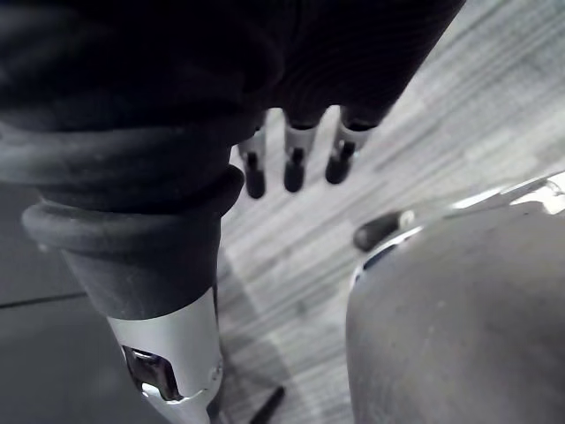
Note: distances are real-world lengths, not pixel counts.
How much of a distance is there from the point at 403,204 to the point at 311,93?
51.0 cm

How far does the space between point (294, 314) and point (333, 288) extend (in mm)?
111

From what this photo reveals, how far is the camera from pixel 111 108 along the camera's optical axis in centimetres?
3.6

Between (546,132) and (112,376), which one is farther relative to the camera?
(546,132)

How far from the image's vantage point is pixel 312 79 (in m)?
0.070

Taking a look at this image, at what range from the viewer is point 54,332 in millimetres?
318

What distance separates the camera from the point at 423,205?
51.2cm

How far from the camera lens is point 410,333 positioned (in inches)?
3.92

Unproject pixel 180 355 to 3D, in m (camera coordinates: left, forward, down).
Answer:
(0.025, 0.070, 0.035)

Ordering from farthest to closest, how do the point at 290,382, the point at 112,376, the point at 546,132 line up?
the point at 290,382, the point at 546,132, the point at 112,376

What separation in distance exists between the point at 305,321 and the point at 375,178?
0.344 meters

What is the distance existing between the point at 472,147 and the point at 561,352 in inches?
20.75

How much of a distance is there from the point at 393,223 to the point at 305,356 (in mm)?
353

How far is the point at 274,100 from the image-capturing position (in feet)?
0.248

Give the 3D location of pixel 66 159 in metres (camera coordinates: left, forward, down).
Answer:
(0.030, 0.039, -0.009)

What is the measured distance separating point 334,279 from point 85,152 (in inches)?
22.81

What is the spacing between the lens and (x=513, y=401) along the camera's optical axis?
0.198 feet

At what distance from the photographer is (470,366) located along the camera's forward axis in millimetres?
74

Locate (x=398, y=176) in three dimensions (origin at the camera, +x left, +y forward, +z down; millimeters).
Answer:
(-241, 527, -87)

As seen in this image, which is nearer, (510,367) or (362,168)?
(510,367)

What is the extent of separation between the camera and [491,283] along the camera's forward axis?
0.322ft

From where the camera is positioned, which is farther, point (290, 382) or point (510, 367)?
point (290, 382)

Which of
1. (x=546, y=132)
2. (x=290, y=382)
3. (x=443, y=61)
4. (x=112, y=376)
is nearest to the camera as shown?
(x=112, y=376)
